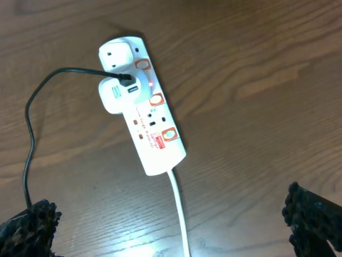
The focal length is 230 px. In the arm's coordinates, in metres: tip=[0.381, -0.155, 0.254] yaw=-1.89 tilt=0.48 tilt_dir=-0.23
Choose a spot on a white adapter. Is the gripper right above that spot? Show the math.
White adapter: at (117, 91)
Where the gripper would land: (168, 160)
Offset right in the picture: about -0.068 m
Offset up in the picture: about 0.090 m
Picture right, in the arm's axes = (cos(yaw), sin(yaw)) = (cos(-1.89), sin(-1.89)) = (-0.314, -0.949)
Picture up, in the arm's axes = (-sin(yaw), cos(yaw)) = (0.949, -0.314)
Move = offset right * picture right + offset up * picture up = -0.068 * (-0.314, -0.949) + 0.090 * (0.949, -0.314) = (0.107, 0.036) m
New position = tip + move = (0.381, -0.155) + (0.107, 0.036) = (0.488, -0.119) m
Length of the move = sqrt(0.107^2 + 0.036^2) = 0.113 m
Lined up (within 0.02 m)? 0.113 >= 0.02, so no
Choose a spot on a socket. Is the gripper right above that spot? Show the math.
Socket: at (142, 118)
Where the gripper would land: (168, 160)
Offset right in the picture: about -0.038 m
Offset up in the picture: about 0.059 m
Picture right, in the arm's axes = (cos(yaw), sin(yaw)) = (cos(-1.89), sin(-1.89)) = (-0.314, -0.949)
Picture up, in the arm's axes = (-sin(yaw), cos(yaw)) = (0.949, -0.314)
Move = offset right * picture right + offset up * picture up = -0.038 * (-0.314, -0.949) + 0.059 * (0.949, -0.314) = (0.068, 0.018) m
New position = tip + move = (0.381, -0.155) + (0.068, 0.018) = (0.449, -0.137) m
Length of the move = sqrt(0.068^2 + 0.018^2) = 0.070 m
Lined up (within 0.02 m)? 0.070 >= 0.02, so no
